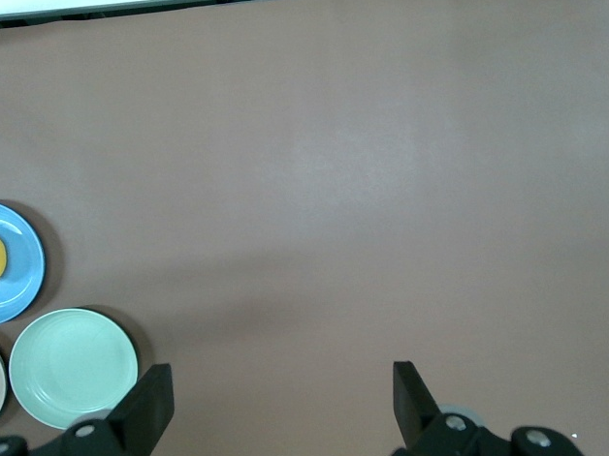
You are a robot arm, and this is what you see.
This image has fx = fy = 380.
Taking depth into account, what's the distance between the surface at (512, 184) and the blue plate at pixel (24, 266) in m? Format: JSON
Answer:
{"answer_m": 0.802}
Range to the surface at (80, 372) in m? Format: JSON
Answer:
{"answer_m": 0.609}
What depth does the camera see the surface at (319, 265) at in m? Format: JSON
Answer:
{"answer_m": 0.618}
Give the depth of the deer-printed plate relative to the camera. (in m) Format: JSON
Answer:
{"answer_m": null}
